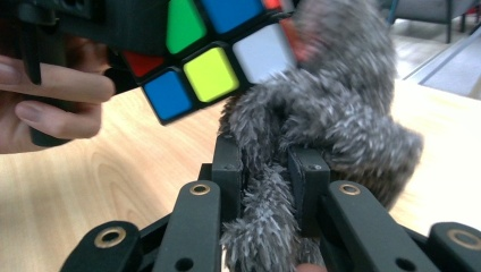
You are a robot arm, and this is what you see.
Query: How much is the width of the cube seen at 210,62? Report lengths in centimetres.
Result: 1.6 cm
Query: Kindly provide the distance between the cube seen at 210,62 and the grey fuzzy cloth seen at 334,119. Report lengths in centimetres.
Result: 5.6 cm
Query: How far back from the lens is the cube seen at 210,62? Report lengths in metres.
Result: 0.082 m
